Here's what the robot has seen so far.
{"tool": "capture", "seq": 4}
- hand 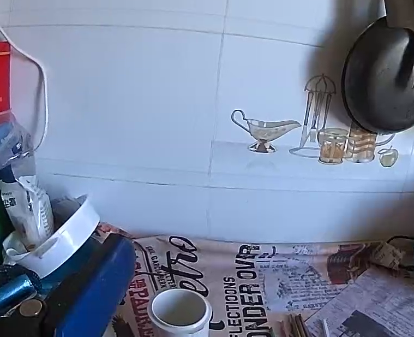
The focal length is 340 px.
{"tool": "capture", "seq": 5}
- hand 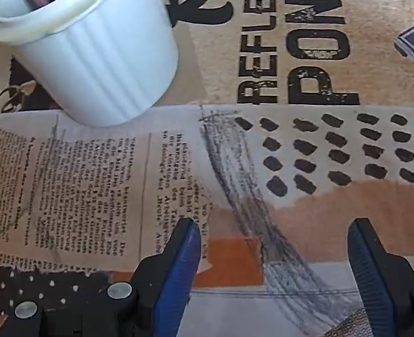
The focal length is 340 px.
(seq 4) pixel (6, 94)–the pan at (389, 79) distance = 0.72m
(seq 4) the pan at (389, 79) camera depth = 0.50m
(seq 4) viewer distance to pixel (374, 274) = 0.65m
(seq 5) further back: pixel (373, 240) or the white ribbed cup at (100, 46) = the white ribbed cup at (100, 46)
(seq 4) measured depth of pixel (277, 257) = 0.70m
